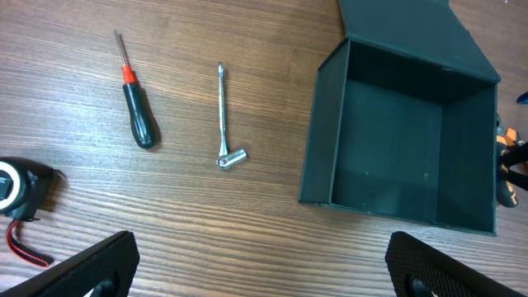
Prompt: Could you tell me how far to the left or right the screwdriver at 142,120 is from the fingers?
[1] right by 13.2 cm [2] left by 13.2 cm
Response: [2]

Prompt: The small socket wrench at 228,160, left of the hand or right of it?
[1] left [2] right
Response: [1]

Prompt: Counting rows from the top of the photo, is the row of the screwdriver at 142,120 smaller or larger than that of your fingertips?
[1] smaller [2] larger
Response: [1]

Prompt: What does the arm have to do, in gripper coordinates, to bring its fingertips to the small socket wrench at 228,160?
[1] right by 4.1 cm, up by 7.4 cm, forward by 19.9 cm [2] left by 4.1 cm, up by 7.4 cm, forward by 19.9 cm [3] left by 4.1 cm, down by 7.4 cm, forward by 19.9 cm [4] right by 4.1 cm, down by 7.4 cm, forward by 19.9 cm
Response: [3]

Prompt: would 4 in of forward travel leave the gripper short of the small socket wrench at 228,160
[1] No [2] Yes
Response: [2]

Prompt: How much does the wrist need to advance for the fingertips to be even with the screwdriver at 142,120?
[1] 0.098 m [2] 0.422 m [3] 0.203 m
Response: [3]

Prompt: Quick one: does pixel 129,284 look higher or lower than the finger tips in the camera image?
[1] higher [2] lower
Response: [2]

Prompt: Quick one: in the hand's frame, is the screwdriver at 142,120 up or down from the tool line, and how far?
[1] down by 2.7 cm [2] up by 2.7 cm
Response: [1]

